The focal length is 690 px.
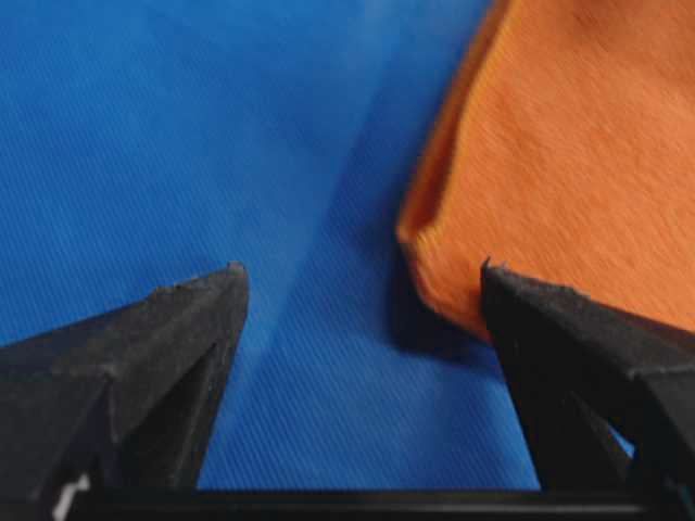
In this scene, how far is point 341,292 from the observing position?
0.177 meters

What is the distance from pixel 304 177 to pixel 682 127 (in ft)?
0.353

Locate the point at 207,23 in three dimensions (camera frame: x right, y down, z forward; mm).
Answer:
(-38, -70, 208)

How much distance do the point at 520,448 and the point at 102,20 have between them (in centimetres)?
16.6

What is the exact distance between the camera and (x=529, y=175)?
0.614ft

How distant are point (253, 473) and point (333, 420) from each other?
0.88 inches

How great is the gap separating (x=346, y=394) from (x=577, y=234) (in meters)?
0.073

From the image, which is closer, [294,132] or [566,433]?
[566,433]

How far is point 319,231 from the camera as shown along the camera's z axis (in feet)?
0.603

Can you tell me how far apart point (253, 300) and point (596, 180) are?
98 millimetres

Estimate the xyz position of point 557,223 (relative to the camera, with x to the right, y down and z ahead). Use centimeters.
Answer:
(5.9, -0.9, 18.2)

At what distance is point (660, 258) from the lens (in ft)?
0.586

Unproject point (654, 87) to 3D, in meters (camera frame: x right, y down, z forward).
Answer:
(0.092, -0.049, 0.199)

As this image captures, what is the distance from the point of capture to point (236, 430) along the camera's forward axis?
0.539 feet

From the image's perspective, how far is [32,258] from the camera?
17.6 centimetres

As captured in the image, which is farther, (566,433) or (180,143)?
(180,143)

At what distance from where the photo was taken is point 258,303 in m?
0.177

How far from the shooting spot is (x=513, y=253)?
17.8 centimetres

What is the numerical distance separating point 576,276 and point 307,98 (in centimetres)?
8.9

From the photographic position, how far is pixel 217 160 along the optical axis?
7.48 inches
